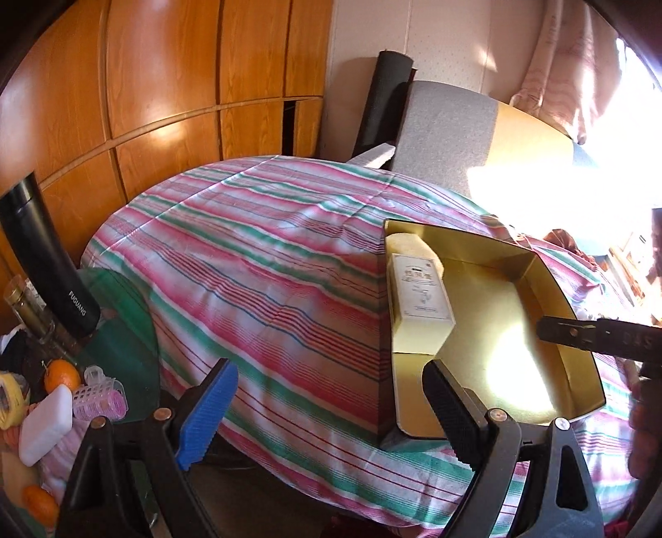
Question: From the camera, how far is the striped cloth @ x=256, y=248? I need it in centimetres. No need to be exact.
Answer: Looks like 34 cm.

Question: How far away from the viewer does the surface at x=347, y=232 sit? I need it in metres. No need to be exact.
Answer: 0.38 m, roughly.

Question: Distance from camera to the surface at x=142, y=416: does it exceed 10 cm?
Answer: yes

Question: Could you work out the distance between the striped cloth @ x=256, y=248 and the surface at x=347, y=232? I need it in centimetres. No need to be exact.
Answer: roughly 14 cm

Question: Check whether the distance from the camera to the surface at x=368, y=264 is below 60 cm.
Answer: yes

